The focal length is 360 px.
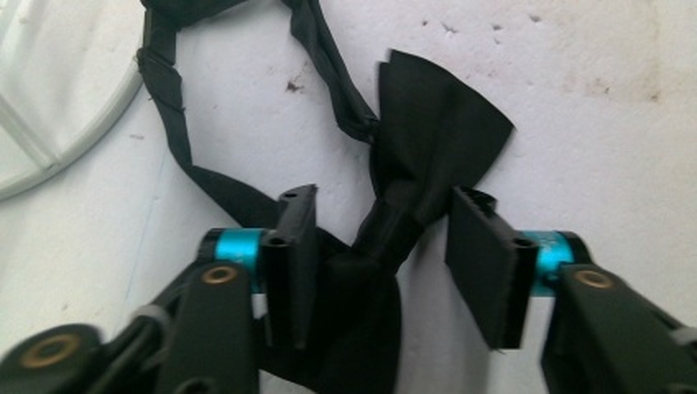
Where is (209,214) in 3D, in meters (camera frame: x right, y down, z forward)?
(-0.046, 0.006, 0.118)

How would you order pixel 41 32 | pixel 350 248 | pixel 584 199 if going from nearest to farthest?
pixel 350 248, pixel 584 199, pixel 41 32

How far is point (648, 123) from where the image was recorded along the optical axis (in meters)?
0.116

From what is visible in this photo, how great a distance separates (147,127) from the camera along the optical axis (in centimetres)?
12.5

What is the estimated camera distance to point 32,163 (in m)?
0.123

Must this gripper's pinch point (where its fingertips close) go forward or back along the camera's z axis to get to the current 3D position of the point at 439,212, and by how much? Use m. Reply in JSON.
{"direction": "back", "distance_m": 0.020}

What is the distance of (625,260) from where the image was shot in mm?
108

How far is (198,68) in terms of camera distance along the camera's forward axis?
0.128m

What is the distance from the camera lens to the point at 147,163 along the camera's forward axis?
123 millimetres

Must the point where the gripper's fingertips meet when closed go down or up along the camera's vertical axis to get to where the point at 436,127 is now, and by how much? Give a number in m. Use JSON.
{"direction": "up", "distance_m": 0.026}

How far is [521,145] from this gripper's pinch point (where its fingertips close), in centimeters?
5.3

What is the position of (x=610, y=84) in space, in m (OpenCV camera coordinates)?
(0.088, -0.038, 0.119)

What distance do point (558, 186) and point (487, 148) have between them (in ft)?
0.103

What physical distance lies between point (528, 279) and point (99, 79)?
0.152 meters

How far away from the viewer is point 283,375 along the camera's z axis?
0.284 ft

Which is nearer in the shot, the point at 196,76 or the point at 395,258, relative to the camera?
the point at 395,258

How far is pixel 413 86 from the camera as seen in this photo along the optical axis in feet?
0.330

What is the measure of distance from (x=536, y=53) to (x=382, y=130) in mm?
69

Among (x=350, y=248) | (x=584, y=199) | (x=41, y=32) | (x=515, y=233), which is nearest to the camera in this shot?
(x=515, y=233)

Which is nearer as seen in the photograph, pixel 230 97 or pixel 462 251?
pixel 462 251

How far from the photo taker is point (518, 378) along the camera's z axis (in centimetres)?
10.3

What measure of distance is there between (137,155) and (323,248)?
7.9cm

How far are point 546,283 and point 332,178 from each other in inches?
2.72

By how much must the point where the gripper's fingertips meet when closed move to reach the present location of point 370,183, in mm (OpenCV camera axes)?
(-2, -12, 3)

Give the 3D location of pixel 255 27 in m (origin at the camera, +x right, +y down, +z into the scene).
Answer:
(-0.034, -0.062, 0.130)

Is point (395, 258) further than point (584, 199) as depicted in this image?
No

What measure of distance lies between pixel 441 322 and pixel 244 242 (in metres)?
0.066
